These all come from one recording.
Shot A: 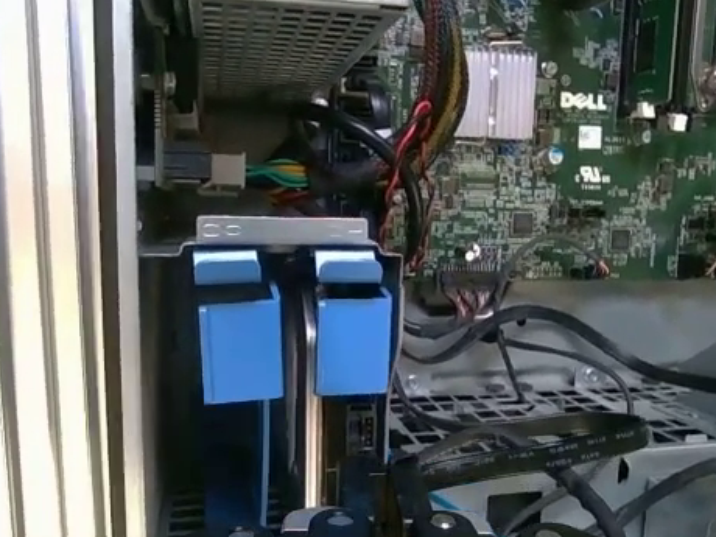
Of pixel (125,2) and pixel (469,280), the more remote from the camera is pixel (469,280).
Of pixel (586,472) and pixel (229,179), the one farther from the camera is pixel (586,472).
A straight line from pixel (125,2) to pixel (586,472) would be 23.3 cm long.
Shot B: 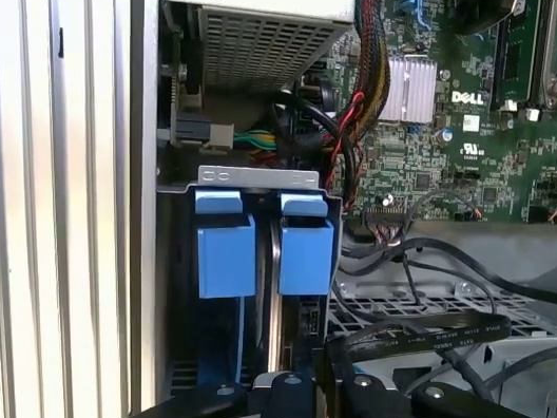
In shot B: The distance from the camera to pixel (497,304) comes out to 30.3 cm.
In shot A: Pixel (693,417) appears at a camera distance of 29.2 cm.
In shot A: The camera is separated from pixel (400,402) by 30.7 cm.
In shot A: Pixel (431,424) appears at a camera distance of 28.0 cm.
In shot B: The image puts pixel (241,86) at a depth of 25.7 cm.
